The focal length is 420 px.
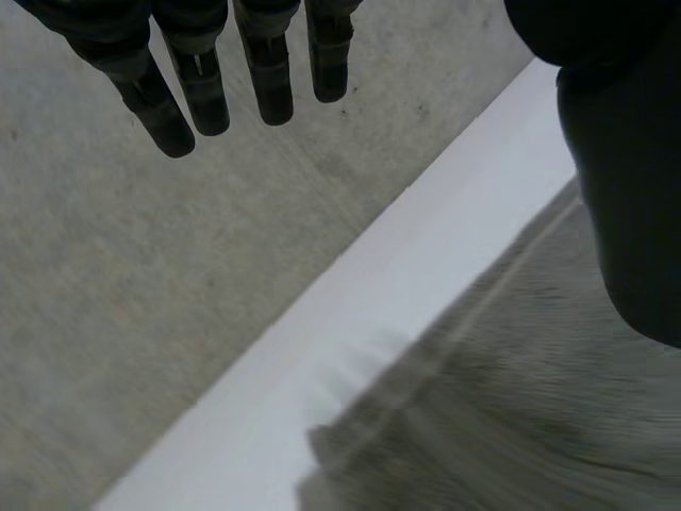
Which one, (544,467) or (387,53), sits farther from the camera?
(387,53)

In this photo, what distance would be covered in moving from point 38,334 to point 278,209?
32.6 cm

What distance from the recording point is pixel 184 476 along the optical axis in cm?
41.4

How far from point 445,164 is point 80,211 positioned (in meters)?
0.48

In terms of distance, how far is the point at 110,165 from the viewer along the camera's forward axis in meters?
0.51

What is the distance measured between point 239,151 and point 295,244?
0.15 m

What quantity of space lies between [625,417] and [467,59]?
684 millimetres

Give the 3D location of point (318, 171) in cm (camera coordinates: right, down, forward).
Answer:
(-3.3, -12.6, 60.4)

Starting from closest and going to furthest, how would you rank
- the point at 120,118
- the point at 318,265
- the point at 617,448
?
the point at 617,448 → the point at 120,118 → the point at 318,265

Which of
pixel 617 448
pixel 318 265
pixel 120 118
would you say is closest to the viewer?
pixel 617 448

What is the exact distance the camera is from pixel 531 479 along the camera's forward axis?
157mm

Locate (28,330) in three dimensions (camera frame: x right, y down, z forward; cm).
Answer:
(-36.4, 8.3, 48.1)

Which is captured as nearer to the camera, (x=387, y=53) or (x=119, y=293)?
(x=119, y=293)

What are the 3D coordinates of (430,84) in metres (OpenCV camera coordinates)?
(0.143, -0.280, 0.667)

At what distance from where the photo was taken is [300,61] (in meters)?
0.59

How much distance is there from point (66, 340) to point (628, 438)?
1.828 ft

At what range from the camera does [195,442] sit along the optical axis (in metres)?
0.46

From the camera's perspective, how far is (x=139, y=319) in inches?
20.66

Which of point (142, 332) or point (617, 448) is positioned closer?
point (617, 448)

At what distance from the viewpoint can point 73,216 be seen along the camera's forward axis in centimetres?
49.3

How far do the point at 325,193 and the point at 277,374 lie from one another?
0.910ft

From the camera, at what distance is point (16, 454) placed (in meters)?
0.48

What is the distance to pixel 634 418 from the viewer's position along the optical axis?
13.7cm
